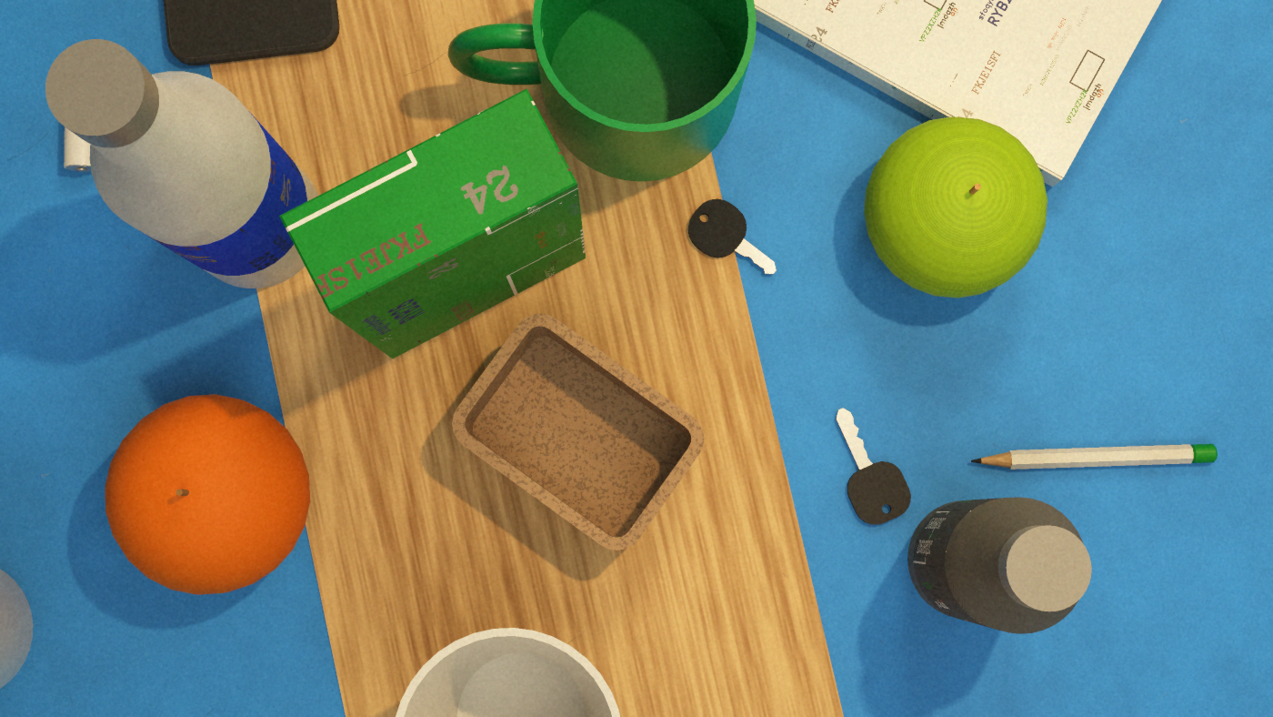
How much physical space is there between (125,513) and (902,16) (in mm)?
386

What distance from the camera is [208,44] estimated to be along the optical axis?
747 millimetres

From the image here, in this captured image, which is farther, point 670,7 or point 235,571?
point 670,7

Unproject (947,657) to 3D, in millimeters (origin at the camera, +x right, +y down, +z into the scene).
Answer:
(134, 129, 735)

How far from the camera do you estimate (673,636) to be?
2.405 ft

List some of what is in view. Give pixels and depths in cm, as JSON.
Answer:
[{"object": "mug", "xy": [626, 76], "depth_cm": 75.2}, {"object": "pencil", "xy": [1103, 457], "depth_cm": 73.6}]

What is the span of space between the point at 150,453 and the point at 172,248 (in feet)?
0.272

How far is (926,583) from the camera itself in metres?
0.703

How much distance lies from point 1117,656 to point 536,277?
29.9 centimetres

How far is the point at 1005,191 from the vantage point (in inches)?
26.97

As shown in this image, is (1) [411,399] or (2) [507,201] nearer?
(2) [507,201]

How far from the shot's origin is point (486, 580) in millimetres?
734

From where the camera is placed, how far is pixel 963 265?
691 millimetres

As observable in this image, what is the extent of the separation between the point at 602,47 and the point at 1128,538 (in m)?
0.314

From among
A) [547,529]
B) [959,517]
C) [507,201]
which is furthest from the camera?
[547,529]

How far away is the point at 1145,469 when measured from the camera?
29.27 inches

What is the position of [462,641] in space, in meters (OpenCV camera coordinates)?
(-0.065, 0.106, 0.638)

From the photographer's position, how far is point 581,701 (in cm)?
72.6
